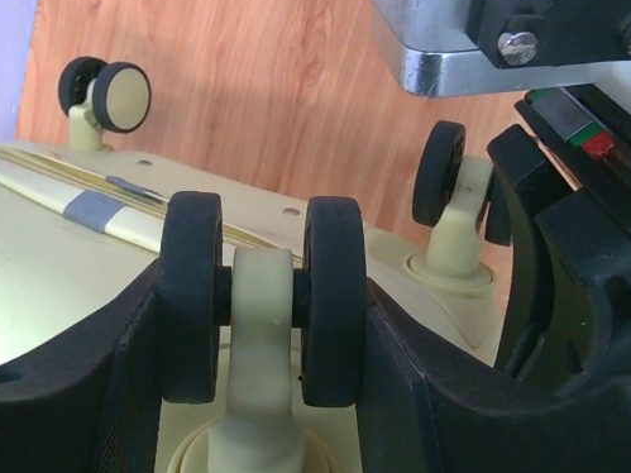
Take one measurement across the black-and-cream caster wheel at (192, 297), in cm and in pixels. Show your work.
Actual span ≈ 1.2 cm
Endpoints: (158, 295), (215, 299)
Apparent span = √((215 - 158)² + (299 - 295)²) = 57 px
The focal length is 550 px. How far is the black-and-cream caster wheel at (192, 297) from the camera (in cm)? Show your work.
Depth = focal length × actual span / apparent span = 550 × 1.2 / 57 = 11.6 cm
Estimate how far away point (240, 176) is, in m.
0.482
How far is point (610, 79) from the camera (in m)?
0.106
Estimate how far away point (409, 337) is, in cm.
9.6
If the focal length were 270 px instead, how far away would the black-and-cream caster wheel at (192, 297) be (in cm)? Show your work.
Depth = focal length × actual span / apparent span = 270 × 1.2 / 57 = 5.7 cm
